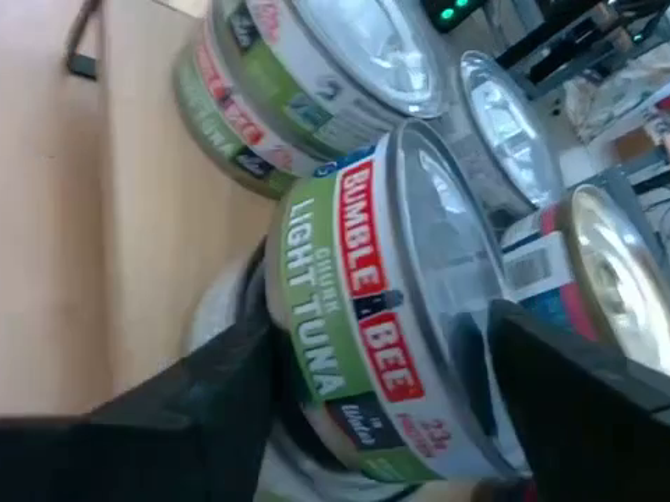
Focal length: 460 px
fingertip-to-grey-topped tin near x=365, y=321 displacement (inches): 0.2 left, then 0.6 up, then 0.9 back
